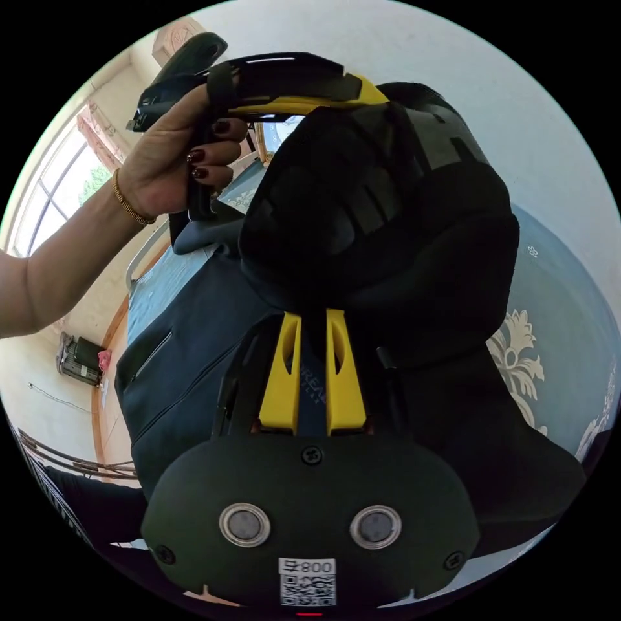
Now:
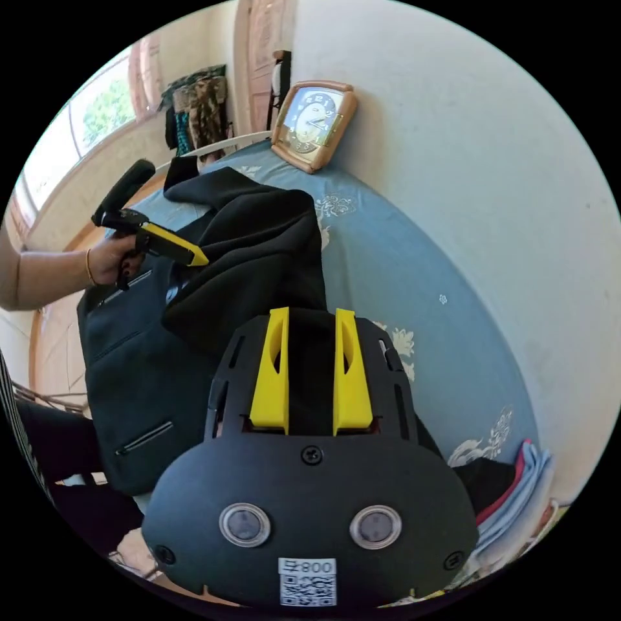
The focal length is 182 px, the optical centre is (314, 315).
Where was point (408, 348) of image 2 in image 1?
[528, 336]
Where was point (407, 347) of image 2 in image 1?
[527, 334]
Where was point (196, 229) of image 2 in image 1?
[209, 268]
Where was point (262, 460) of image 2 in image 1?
on the gripper
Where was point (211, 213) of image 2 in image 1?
[220, 248]
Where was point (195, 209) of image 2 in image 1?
[205, 251]
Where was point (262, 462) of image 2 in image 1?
on the gripper
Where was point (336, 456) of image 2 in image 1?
on the gripper
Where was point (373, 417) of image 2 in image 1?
on the gripper
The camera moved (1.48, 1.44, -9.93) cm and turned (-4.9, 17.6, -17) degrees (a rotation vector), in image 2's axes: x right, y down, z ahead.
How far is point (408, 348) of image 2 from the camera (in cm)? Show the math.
In image 1: (528, 336)
Lens distortion: too large to triangulate
Depth ≈ 26.7 cm
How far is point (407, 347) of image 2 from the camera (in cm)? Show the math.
In image 1: (527, 334)
Lens distortion: too large to triangulate
Depth ≈ 26.8 cm
